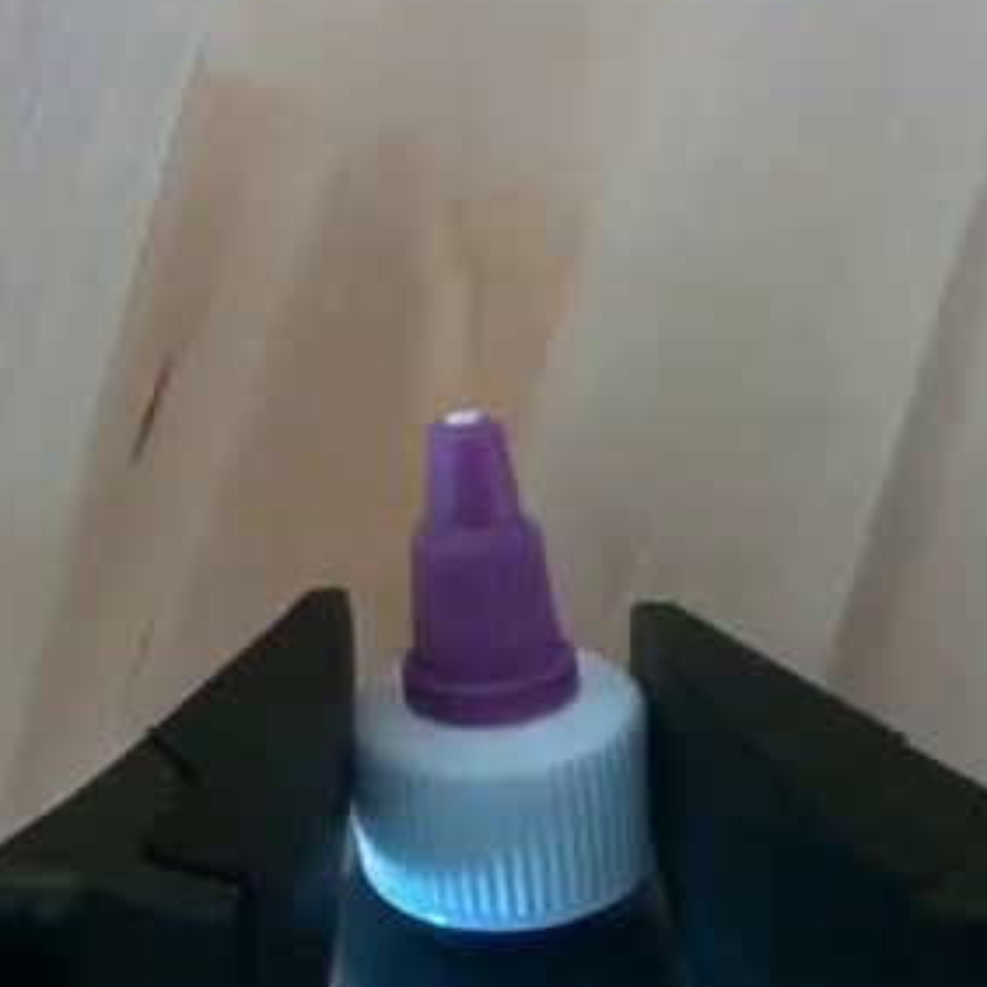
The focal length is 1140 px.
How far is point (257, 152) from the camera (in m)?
0.113
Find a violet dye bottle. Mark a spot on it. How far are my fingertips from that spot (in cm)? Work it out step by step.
Where the fingertips would meet: pixel (493, 646), depth ≈ 11.0 cm
Violet dye bottle: pixel (505, 950), depth ≈ 9.0 cm
Ahead = object depth - fingertip depth = 9.0 - 11.0 = -2.0 cm
Right of the fingertips ≈ -0.1 cm
Down from the fingertips ≈ 2.1 cm
Straight-line distance = √(ahead² + right² + down²) = √((-2.0)² + (-0.1)² + 2.1²) = 2.9 cm
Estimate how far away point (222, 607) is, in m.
0.118
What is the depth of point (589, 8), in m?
0.117
